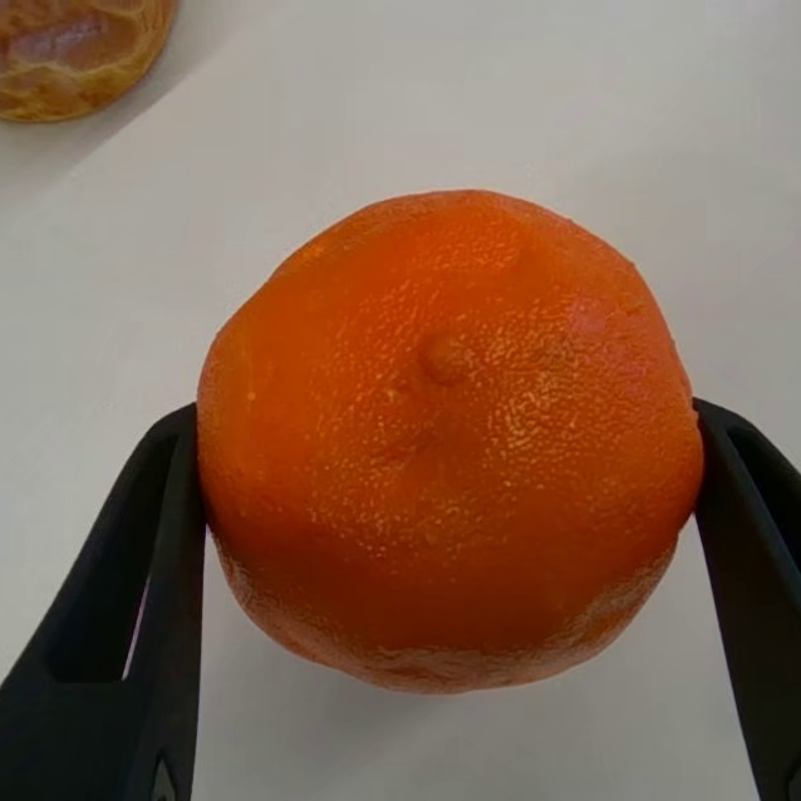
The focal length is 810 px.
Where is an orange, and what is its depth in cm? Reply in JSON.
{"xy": [453, 443], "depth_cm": 8.8}
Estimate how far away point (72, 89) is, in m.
0.177
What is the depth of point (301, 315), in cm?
9.7
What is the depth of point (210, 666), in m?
0.190
